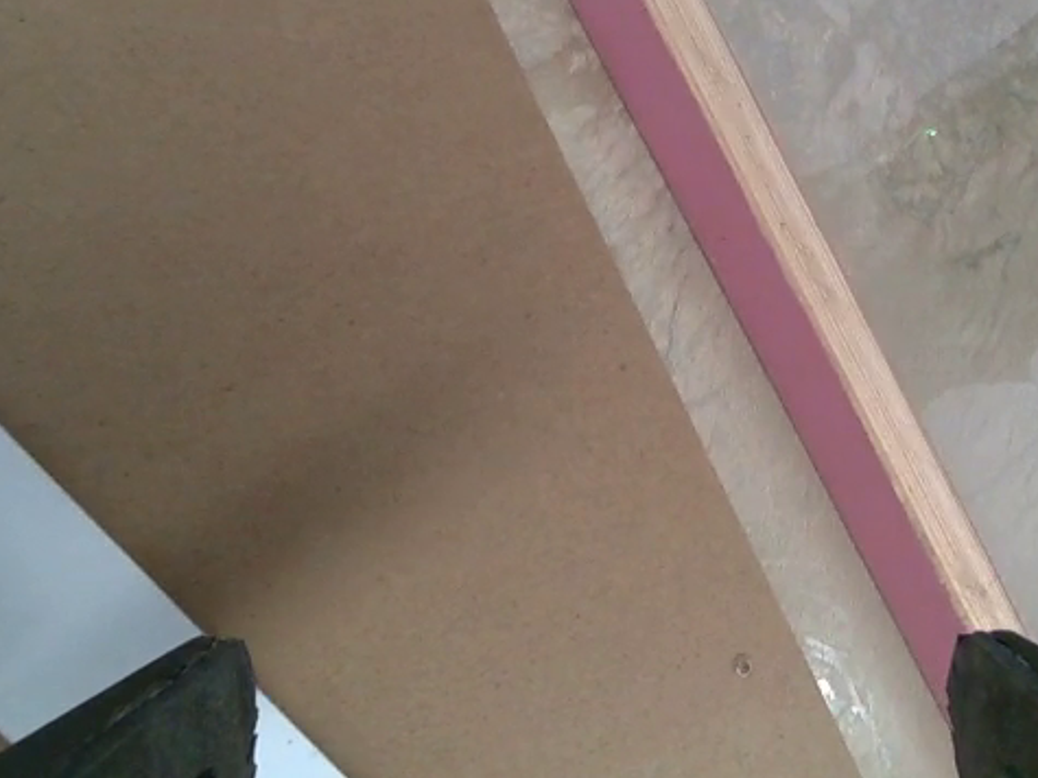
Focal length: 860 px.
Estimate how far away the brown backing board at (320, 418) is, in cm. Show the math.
Actual size ≈ 10.0 cm
Edges: (102, 525), (617, 274)
Size in the image = √((617 − 102)² + (525 − 274)²) = 573 px
Distance = focal length × actual size ÷ size in the image = 860 × 10.0 ÷ 573 = 15.0 cm
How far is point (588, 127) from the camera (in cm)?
17.7
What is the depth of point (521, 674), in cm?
14.9
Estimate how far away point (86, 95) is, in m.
0.133
